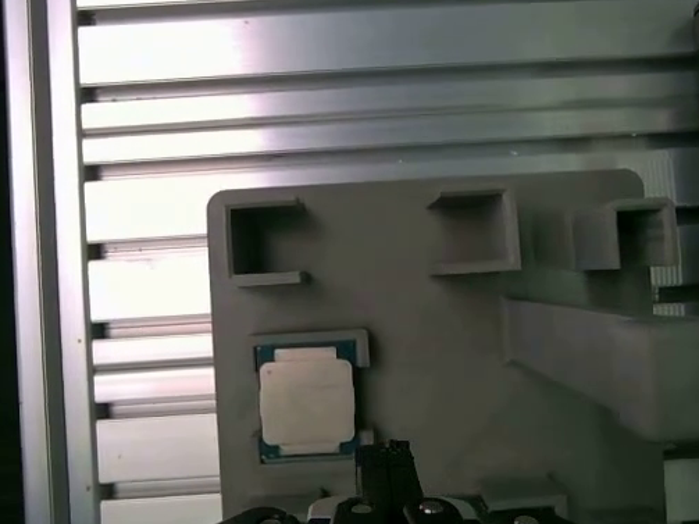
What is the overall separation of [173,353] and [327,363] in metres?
0.08

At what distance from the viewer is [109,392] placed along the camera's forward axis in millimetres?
276

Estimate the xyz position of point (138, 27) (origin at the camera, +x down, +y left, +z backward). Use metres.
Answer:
(-0.120, 0.108, -0.279)

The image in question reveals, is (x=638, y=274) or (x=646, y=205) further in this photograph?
(x=638, y=274)

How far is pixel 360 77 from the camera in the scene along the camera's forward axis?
11.04 inches

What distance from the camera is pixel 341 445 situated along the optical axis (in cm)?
25.7

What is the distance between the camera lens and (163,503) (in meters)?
0.27

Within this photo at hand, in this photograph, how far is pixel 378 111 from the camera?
28.0 cm

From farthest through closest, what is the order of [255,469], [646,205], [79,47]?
[79,47]
[255,469]
[646,205]

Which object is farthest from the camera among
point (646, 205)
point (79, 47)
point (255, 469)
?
point (79, 47)

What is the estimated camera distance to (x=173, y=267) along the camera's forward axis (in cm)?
27.7

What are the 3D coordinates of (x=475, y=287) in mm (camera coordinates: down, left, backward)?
(12, -62, -272)

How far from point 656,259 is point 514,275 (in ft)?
0.21

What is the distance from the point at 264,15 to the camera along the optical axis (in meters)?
0.28

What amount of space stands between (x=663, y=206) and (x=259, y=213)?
17.9cm

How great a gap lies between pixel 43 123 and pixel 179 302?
115mm

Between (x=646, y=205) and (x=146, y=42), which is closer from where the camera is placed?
(x=646, y=205)

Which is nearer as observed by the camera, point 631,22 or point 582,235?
point 582,235

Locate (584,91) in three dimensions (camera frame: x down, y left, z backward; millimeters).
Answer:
(-88, -121, -282)

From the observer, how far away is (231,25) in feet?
0.92

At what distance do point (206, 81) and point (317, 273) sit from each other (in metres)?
0.11

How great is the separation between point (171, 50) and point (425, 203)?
15.1cm

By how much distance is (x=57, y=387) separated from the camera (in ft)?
0.90
